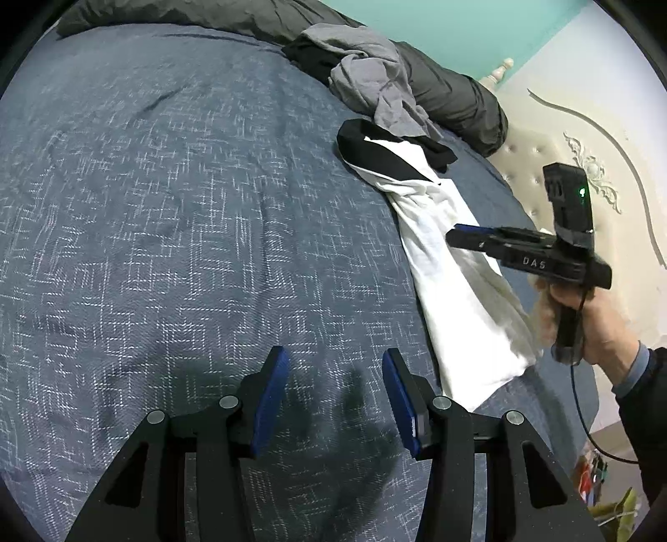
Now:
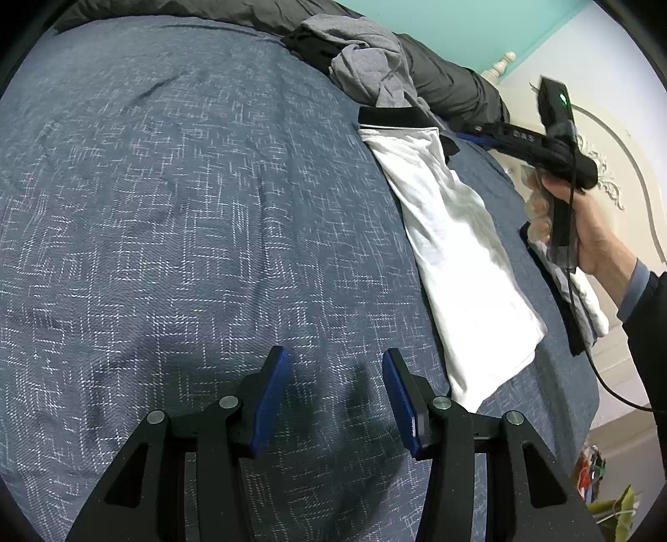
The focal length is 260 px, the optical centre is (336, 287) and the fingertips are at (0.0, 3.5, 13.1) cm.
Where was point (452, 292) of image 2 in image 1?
[445, 302]
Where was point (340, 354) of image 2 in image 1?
[337, 360]
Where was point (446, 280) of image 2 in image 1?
[440, 291]
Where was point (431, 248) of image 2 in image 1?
[426, 260]
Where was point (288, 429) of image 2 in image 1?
[288, 429]
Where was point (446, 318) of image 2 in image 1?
[438, 328]
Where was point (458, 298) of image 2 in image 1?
[451, 308]
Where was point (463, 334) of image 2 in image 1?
[456, 343]
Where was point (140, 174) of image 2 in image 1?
[148, 188]
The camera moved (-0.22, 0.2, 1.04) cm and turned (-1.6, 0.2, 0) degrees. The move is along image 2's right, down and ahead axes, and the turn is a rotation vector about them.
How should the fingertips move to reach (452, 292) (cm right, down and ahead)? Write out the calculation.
In image 1: (445, 302)
Lens distortion: small
With the camera's turn undone = (445, 302) rotated by (1.6, -0.2, 0) degrees = (444, 295)
Shift in x = 444 - 452 = -8 px, too small to triangulate
Depth by eye ≈ 21.6 cm
Right of the camera ≈ 10.3 cm
Down from the camera ≈ 0.5 cm
From the fingertips = (right, down, depth) - fingertips = (10.3, 0.5, 21.6) - (0.0, 3.5, 13.1) = (10.3, -3.0, 8.5) cm
Between the fingers? no
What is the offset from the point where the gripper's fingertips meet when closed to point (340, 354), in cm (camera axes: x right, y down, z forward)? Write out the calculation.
In image 1: (337, 360)
Lens distortion: small
With the camera's turn undone = (337, 360) rotated by (1.6, -0.2, 0) degrees = (336, 352)
Shift in x = 336 - 340 = -4 px, too small to triangulate
Depth by eye ≈ 15.3 cm
Right of the camera = (x - centre x) × depth / focal length = (340 - 336) × 15.3 / 260 = 0.2 cm
Down from the camera = (y - centre y) × depth / focal length = (354 - 287) × 15.3 / 260 = 3.9 cm
From the fingertips = (right, down, depth) - fingertips = (0.2, 3.9, 15.3) - (0.0, 3.5, 13.1) = (0.2, 0.4, 2.2) cm
Between the fingers? no
